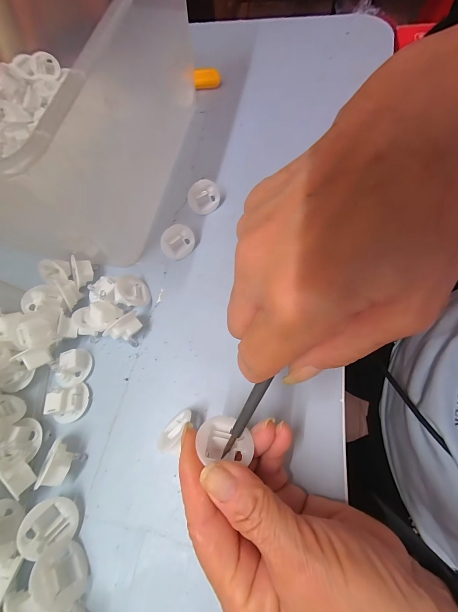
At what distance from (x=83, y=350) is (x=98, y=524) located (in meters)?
0.129

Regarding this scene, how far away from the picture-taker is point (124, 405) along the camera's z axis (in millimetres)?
220

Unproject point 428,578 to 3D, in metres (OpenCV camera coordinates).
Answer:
(0.094, 0.128, 0.129)

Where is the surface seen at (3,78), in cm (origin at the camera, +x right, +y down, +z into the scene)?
(-28.1, -28.4, 34.0)

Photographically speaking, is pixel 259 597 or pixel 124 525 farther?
pixel 124 525

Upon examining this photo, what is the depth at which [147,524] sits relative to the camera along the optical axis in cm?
18.7

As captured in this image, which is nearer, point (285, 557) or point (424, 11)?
point (285, 557)

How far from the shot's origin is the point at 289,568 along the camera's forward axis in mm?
114

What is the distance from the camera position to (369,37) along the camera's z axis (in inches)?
13.55

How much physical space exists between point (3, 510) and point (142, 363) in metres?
0.127

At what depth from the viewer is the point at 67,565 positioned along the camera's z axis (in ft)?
0.578

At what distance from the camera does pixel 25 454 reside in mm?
194

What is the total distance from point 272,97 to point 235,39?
0.410 feet

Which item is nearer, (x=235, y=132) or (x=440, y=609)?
(x=440, y=609)

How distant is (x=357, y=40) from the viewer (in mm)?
344

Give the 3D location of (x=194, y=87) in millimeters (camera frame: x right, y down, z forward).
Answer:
(-42, -271, 339)

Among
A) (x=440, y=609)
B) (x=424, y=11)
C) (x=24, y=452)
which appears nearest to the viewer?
(x=440, y=609)

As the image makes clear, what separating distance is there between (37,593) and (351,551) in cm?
17.7

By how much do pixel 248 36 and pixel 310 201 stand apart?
1.446 ft

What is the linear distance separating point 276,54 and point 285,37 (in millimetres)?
29

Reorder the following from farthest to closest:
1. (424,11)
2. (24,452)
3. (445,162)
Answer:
(424,11), (24,452), (445,162)

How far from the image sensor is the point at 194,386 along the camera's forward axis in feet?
0.717

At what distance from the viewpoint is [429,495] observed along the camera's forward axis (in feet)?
0.807
